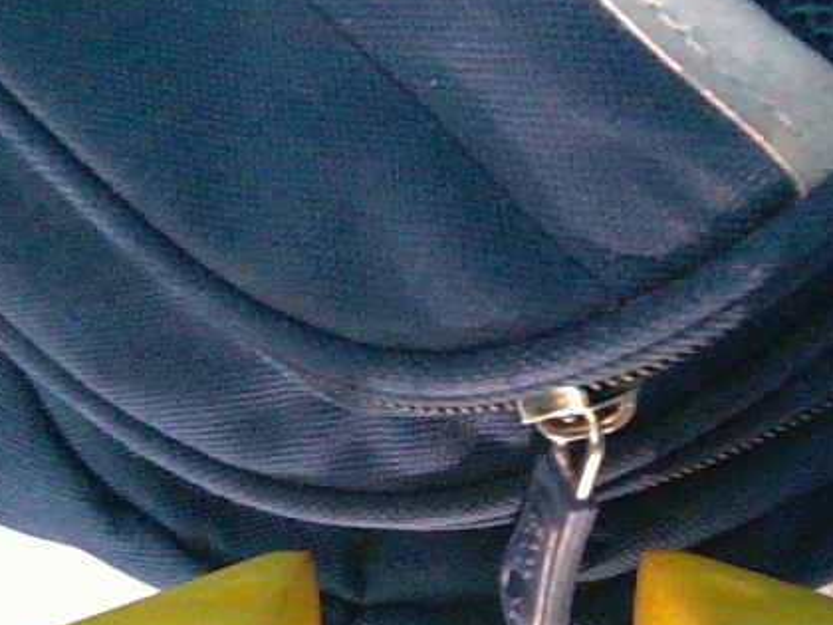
Between the silver zipper slider and the bag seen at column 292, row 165, the closer to the fingers is the silver zipper slider.
My fingers reach the zip seen at column 570, row 415 once I move 10 millimeters right, 25 millimeters up and 0 millimeters forward.
